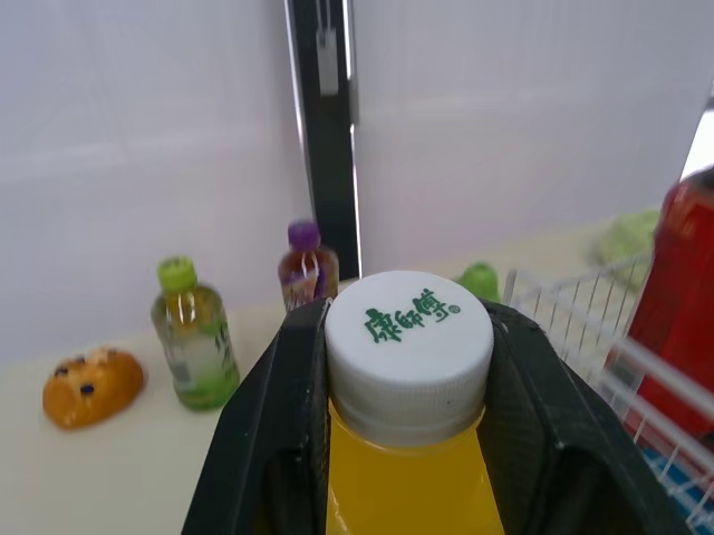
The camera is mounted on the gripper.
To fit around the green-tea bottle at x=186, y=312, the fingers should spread 5.6 centimeters.
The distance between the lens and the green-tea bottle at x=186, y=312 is 38.2 centimeters.
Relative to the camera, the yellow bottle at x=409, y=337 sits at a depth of 7.8 centimeters.
